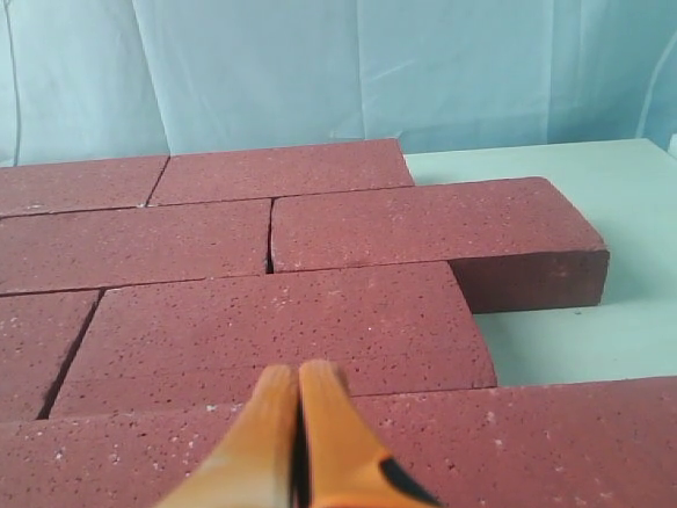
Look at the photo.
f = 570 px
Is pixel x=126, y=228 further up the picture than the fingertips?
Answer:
Yes.
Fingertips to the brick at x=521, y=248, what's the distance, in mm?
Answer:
Around 322 mm to the brick at x=521, y=248.
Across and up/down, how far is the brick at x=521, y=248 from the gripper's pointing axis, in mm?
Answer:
Go 155 mm to the right and 65 mm down.
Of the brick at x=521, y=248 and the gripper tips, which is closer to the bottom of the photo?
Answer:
The gripper tips are closer to the bottom edge than the brick at x=521, y=248.
